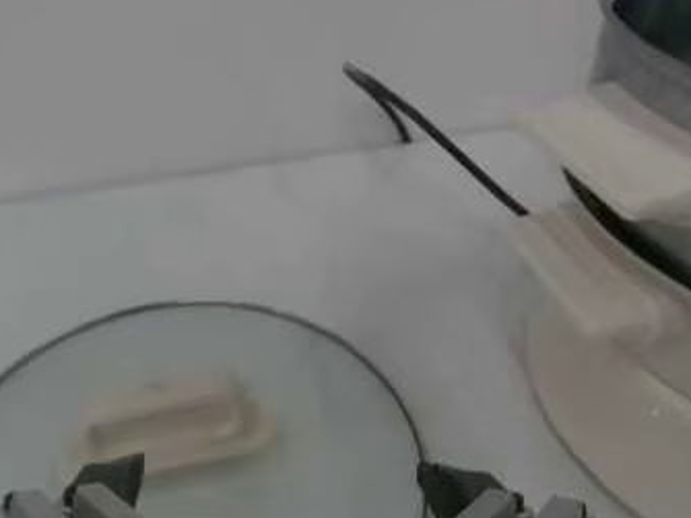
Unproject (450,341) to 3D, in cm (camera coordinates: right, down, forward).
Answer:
(6.5, 5.4, 44.9)

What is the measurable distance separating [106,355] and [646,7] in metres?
0.359

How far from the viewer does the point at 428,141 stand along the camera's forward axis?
0.685m

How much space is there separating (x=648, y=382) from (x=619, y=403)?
2.3 cm

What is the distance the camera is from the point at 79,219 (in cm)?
55.3

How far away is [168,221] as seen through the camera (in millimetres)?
554

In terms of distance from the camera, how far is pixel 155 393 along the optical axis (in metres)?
0.328

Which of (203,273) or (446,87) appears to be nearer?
(203,273)

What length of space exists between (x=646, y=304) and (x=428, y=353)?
17.2cm

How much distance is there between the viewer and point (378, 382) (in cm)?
41.2

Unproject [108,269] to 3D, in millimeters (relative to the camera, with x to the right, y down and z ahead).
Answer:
(-181, 7, 499)

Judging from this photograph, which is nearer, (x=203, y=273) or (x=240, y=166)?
(x=203, y=273)

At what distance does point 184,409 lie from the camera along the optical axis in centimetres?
33.0

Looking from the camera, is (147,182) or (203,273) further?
(147,182)

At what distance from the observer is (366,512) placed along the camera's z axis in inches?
13.28

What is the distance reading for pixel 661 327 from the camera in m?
0.285

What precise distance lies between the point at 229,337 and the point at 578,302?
0.227 m

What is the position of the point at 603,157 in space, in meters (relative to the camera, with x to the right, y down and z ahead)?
(0.093, -0.036, 0.271)

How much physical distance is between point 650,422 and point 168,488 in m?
0.234

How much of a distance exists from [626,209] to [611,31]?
94 mm

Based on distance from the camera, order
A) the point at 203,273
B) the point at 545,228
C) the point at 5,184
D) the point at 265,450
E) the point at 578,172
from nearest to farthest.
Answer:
the point at 578,172 → the point at 545,228 → the point at 265,450 → the point at 203,273 → the point at 5,184

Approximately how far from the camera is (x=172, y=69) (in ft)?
1.849

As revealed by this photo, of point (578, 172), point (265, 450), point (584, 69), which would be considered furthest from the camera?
point (584, 69)
